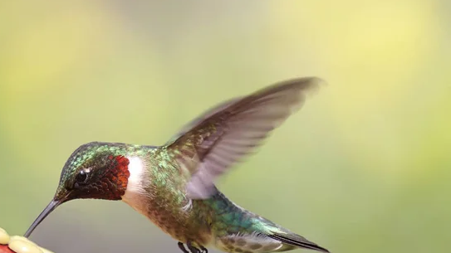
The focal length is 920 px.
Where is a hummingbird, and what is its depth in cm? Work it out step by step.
Location: (193, 174)
Edges: (24, 234), (321, 82)
Apparent size = sqrt((321 - 24)^2 + (234 - 82)^2) = 334 px
Physical size: about 8.8 cm
Depth = focal length * physical size / apparent size = 920 * 8.8 / 334 = 24.2 cm
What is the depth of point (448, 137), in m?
0.331
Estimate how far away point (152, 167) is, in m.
0.243
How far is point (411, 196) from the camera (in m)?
0.332
